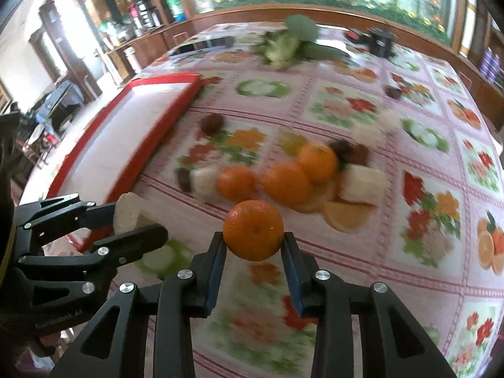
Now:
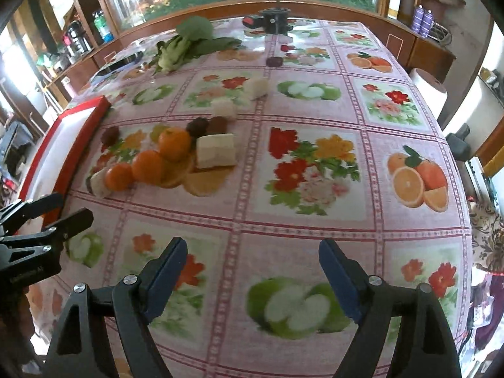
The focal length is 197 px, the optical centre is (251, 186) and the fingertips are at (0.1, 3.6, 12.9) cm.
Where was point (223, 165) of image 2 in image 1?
[368, 202]
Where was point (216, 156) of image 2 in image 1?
[367, 192]
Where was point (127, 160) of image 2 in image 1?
[238, 160]
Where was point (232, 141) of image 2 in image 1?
[385, 181]
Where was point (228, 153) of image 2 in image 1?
[377, 192]
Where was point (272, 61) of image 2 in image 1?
[392, 92]
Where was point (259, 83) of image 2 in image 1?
[387, 115]
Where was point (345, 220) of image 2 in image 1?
[447, 274]
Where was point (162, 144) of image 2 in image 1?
[307, 161]
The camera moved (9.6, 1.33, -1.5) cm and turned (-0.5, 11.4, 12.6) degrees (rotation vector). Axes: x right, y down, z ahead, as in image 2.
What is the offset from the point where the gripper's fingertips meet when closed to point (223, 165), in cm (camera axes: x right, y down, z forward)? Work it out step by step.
Same point in image 1: (368, 202)
Lens distortion: too large to triangulate
Estimated depth ≈ 18.0 cm
Right of the camera = (x - centre x) * depth / focal length = (223 - 251) * 18.0 / 197 = -2.6 cm
Down from the camera = (y - centre y) * depth / focal length = (165 - 186) * 18.0 / 197 = -1.9 cm
From the fingertips = (right, down, depth) - fingertips = (-2.6, -1.9, 18.0) - (0.1, 3.6, 12.9) = (-2.7, -5.5, 5.1) cm
Between the fingers? no
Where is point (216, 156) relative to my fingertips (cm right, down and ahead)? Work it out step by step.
Same point in image 1: (367, 192)
Lens distortion: too large to triangulate
Estimated depth ≈ 17.0 cm
Right of the camera = (x - centre x) * depth / focal length = (216 - 251) * 17.0 / 197 = -3.0 cm
Down from the camera = (y - centre y) * depth / focal length = (156 - 186) * 17.0 / 197 = -2.6 cm
From the fingertips = (right, down, depth) - fingertips = (-3.0, -2.6, 17.0) - (0.1, 3.6, 12.9) = (-3.1, -6.2, 4.1) cm
Between the fingers? no
